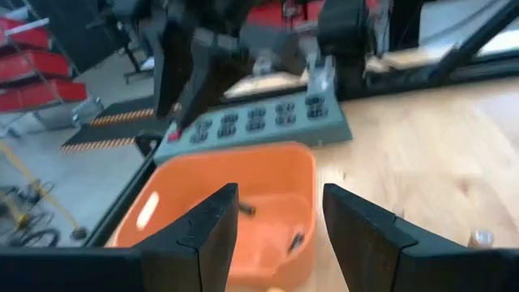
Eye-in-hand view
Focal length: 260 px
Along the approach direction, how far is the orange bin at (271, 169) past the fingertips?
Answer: 20 centimetres
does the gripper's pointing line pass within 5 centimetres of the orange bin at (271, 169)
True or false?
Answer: false
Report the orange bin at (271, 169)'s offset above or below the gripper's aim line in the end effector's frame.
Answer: down 8 centimetres
